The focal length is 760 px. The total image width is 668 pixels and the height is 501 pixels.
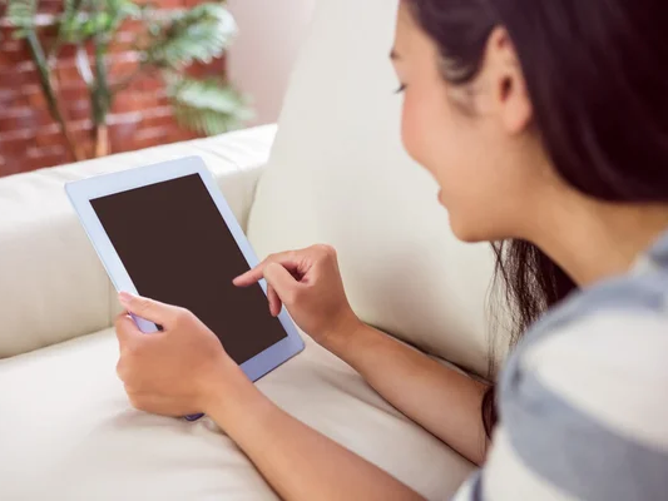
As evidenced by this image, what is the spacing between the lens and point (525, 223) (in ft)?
1.62

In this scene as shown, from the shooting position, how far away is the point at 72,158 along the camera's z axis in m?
2.27

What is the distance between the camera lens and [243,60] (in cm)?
253

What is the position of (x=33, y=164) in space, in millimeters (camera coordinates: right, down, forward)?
(-900, -257, 2267)

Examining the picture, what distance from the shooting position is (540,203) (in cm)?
47

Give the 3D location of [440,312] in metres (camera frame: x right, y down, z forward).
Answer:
(0.11, 0.06, 0.78)

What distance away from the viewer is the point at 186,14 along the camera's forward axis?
209 cm

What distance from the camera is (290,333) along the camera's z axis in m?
0.79

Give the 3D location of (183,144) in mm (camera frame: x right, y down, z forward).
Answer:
(-212, -150, 1074)

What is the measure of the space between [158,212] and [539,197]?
407 millimetres

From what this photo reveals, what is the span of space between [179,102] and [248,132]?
113cm

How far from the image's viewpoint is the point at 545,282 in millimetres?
684

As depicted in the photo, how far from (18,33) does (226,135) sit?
105cm

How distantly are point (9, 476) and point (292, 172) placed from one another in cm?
47

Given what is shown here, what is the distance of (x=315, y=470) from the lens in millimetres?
570

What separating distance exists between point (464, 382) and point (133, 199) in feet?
1.18

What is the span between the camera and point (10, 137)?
7.16 ft

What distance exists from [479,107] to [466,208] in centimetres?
8

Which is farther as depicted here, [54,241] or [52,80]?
[52,80]

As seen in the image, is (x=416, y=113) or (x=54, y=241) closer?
(x=416, y=113)

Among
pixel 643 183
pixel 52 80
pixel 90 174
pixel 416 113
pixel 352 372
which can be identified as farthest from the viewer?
pixel 52 80

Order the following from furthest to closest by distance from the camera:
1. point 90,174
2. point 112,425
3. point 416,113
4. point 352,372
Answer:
point 90,174
point 352,372
point 112,425
point 416,113
